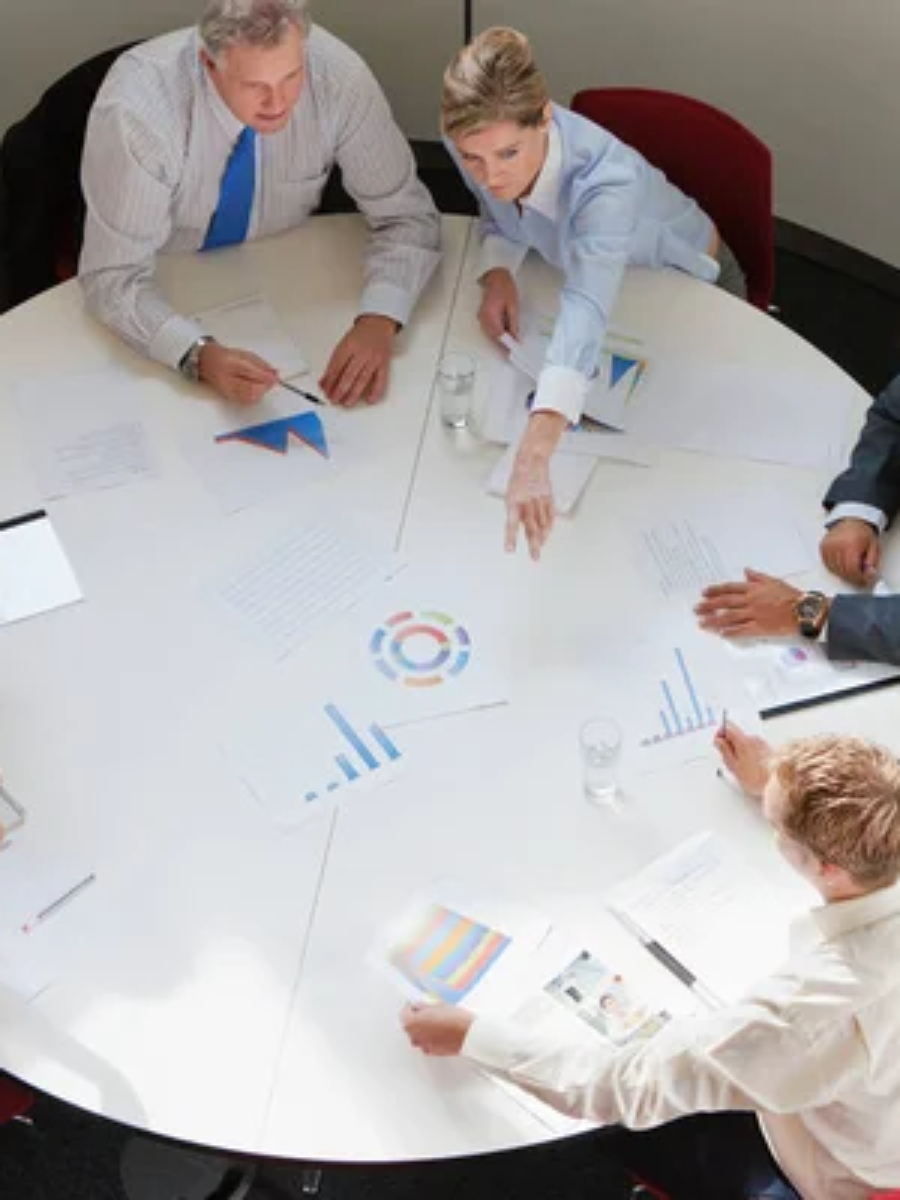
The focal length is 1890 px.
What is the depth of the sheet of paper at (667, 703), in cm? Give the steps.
Edges: (594, 714), (732, 653)
Physical size: about 24.6 cm
Size in the image = sqrt((732 - 594)^2 + (714 - 653)^2) = 151 px
Distance from the camera = focal length * physical size / size in the image = 1890 * 24.6 / 151 = 307.9 cm
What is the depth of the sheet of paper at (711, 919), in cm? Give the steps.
Edges: (658, 858), (776, 968)
Physical size: about 23.9 cm
Size in the image = sqrt((776 - 658)^2 + (968 - 858)^2) = 161 px
Distance from the camera = focal length * physical size / size in the image = 1890 * 23.9 / 161 = 280.6 cm
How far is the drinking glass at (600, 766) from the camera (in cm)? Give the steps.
Edges: (600, 717), (600, 804)
Physical size: about 13.2 cm
Size in the image = 804 - 717 = 87 px
Distance from the camera = focal length * physical size / size in the image = 1890 * 13.2 / 87 = 286.8 cm
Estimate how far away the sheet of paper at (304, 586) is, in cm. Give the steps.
Edges: (237, 632), (366, 534)
Physical size: about 27.8 cm
Size in the image = sqrt((366 - 237)^2 + (632 - 534)^2) = 162 px
Distance from the camera = focal length * physical size / size in the image = 1890 * 27.8 / 162 = 324.3 cm
